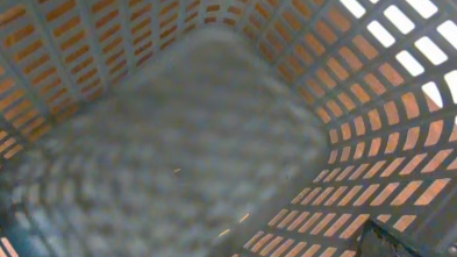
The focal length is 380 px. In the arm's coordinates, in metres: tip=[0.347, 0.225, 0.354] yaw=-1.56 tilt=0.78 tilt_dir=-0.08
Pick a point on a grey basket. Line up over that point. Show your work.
Grey basket: at (273, 52)
Spot straight below the gripper: (145, 238)
Gap right in the image ≈ 0.145 m
Gap up in the image ≈ 0.212 m
Image right, in the arm's axes = (cos(yaw), sin(yaw)) = (cos(-1.56), sin(-1.56)) = (0.011, -1.000)
Image up, in the arm's axes = (-sin(yaw), cos(yaw)) = (1.000, 0.011)
Move = gap right * image right + gap up * image up = 0.145 * (0.011, -1.000) + 0.212 * (1.000, 0.011) = (0.214, -0.143) m
Target = tip + move = (0.347, 0.225) + (0.214, -0.143) = (0.561, 0.082) m
Distance to move = sqrt(0.214^2 + (-0.143)^2) = 0.257 m
Lined up to begin with (within 0.02 m)? 0.257 >= 0.02, so no
